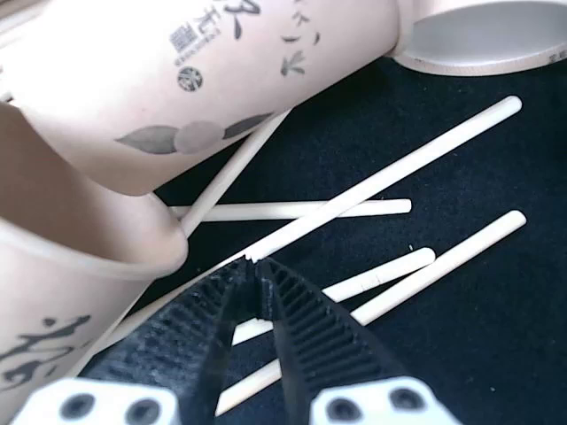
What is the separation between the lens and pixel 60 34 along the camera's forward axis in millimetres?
83

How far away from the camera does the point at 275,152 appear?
143 millimetres

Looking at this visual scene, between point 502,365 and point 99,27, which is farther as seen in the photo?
point 502,365

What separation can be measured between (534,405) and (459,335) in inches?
1.27

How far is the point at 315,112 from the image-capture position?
0.469 ft

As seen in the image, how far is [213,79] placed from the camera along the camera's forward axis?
8.6 cm

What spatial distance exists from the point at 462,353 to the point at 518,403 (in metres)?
0.023

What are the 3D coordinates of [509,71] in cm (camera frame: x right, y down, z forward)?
(7.9, -4.6, 13.7)

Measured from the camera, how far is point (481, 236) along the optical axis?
0.134 m

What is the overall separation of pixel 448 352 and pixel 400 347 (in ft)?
0.050

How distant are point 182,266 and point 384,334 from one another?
0.074 metres

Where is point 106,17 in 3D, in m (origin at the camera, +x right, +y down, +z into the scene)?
(-0.034, -0.038, 0.081)

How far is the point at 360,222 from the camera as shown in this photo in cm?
13.9

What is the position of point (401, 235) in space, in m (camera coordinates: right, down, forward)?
(0.042, 0.010, 0.137)

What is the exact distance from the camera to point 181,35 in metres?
0.080

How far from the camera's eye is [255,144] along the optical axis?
0.143 m

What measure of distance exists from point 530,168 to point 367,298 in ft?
0.229

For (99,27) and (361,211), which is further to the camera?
(361,211)

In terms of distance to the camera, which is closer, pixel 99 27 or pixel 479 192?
pixel 99 27

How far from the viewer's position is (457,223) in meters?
0.136

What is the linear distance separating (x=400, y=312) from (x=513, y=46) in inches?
3.76
